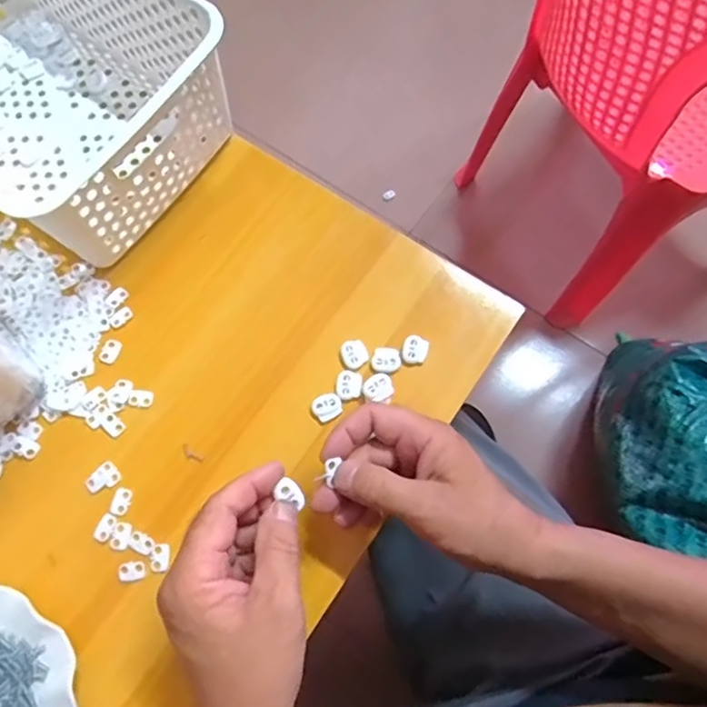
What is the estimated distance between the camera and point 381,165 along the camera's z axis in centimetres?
103.5

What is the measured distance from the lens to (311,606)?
15.40 inches

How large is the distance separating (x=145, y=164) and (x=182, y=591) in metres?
0.304

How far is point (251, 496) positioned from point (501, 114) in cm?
77.2

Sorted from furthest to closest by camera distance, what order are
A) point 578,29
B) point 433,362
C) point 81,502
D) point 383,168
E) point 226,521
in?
point 383,168, point 578,29, point 433,362, point 81,502, point 226,521

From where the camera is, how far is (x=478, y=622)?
454mm

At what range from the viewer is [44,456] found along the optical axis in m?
0.430

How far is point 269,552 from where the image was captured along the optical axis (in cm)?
30.3

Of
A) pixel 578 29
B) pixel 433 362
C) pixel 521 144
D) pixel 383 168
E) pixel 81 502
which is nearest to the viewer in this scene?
pixel 81 502

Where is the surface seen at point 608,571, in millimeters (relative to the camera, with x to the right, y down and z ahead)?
(145, 124, 326)

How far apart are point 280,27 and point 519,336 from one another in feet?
2.461

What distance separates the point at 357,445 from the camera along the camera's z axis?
362mm

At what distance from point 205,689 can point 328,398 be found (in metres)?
0.210

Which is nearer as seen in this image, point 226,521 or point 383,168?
point 226,521

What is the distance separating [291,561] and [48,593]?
0.212 m

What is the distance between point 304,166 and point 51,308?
2.369 ft

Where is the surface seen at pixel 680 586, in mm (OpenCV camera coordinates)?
(186, 132, 325)

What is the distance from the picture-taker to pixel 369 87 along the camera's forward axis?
0.986 meters

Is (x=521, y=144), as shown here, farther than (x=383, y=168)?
No

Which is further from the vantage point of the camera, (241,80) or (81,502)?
(241,80)

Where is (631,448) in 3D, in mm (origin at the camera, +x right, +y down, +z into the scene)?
(341, 116, 701)

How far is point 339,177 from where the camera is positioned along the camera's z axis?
1.076m

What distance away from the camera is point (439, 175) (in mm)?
1006
